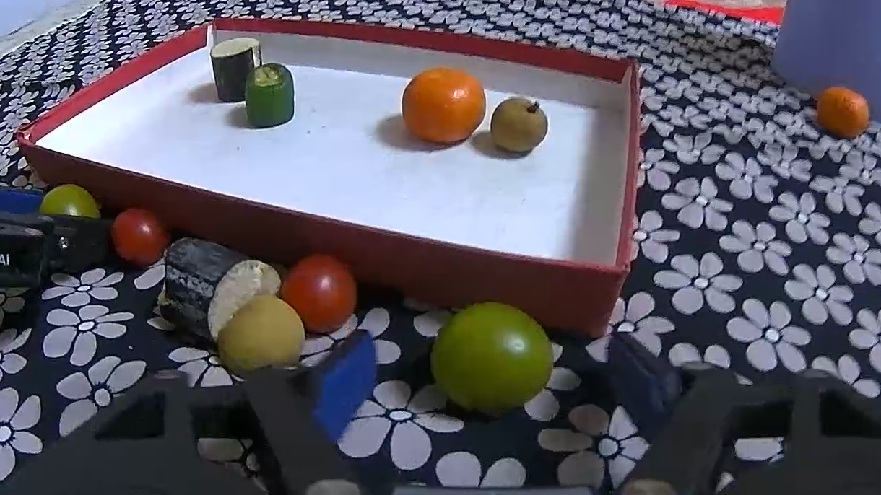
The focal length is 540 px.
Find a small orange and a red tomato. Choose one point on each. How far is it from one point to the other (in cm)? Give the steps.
Small orange: pixel (444, 102), depth ≈ 26.2 cm
Red tomato: pixel (320, 291), depth ≈ 17.0 cm
Difference across the image ≈ 8.6 cm
Depth difference = 26.2 - 17.0 = 9.2 cm
Total distance = sqrt(difference across the image^2 + depth difference^2) = sqrt(8.6^2 + 9.2^2) = 12.6 cm
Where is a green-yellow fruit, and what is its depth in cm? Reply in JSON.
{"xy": [263, 333], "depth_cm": 14.9}
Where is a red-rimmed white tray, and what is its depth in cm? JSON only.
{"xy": [456, 225], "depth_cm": 22.7}
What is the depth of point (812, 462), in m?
0.056
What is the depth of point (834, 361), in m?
0.170
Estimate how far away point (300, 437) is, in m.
0.068
